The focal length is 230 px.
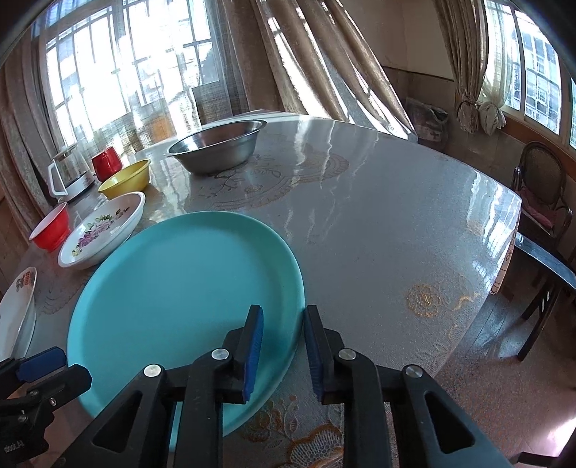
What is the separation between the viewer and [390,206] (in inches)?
8.18

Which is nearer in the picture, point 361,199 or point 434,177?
point 361,199

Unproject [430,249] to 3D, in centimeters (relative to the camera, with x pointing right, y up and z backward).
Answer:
(11.8, -1.1, -15.7)

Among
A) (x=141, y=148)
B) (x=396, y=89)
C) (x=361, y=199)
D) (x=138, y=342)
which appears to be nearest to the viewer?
(x=138, y=342)

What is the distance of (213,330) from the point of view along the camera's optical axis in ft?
0.41

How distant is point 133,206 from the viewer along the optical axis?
0.26m

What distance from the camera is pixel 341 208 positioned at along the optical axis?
211 millimetres

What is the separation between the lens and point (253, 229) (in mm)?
180

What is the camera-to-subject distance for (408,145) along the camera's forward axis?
1.163ft

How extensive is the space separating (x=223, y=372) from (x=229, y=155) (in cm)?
29.0

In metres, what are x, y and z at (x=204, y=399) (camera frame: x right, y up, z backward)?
(-0.024, -0.048, -0.048)

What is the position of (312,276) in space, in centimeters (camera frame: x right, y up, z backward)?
(1.7, -2.9, -15.2)

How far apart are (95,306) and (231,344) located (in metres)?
0.17

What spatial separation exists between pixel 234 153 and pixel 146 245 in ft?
0.58

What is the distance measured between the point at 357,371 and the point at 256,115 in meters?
0.82

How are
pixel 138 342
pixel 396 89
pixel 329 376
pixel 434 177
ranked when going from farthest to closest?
1. pixel 396 89
2. pixel 434 177
3. pixel 138 342
4. pixel 329 376

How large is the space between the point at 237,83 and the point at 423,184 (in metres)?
1.07

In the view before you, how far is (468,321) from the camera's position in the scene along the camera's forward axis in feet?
0.34

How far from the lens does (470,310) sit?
0.359 ft

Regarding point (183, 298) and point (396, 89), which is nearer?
point (183, 298)

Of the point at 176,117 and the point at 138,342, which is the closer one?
the point at 138,342

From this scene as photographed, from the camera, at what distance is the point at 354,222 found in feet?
0.64

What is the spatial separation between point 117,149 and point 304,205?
3.682 feet
